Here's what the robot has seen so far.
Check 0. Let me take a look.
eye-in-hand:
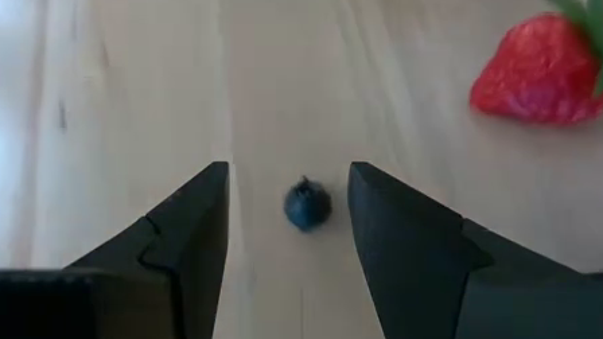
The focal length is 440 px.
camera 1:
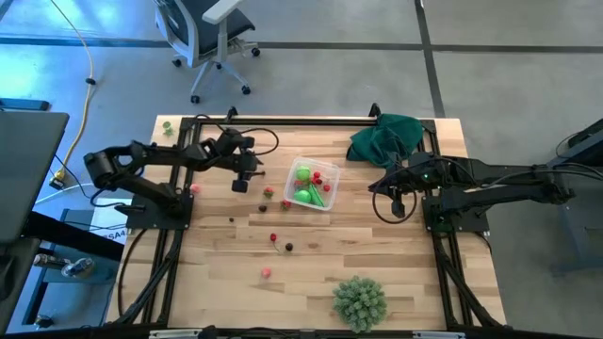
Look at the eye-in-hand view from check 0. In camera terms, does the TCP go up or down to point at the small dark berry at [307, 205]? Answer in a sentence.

Seen from the hand camera, aiming at the small dark berry at [307, 205] calls for a shift down.

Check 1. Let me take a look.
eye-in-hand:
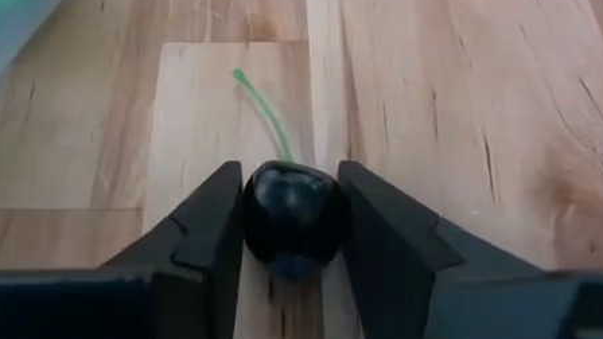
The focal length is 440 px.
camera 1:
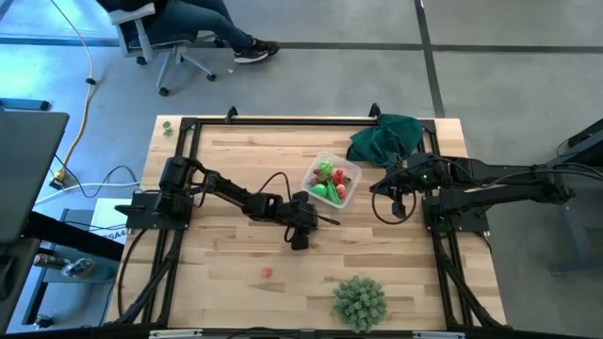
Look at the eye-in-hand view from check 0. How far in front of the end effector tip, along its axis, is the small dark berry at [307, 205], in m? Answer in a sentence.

Ignoring sideways offset, the small dark berry at [307, 205] is ahead of the fingertips along the gripper's axis by 0.022 m.

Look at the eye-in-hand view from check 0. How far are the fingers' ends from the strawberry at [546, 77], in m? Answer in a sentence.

Measured at the fingertips, my distance to the strawberry at [546, 77] is 0.072 m.

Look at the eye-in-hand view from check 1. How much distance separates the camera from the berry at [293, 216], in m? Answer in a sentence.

Seen from the camera, the berry at [293, 216] lies at a depth of 0.090 m.

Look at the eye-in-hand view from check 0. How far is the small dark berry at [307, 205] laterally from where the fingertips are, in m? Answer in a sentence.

The TCP must translate sideways to align with the small dark berry at [307, 205], by 0.005 m to the right.

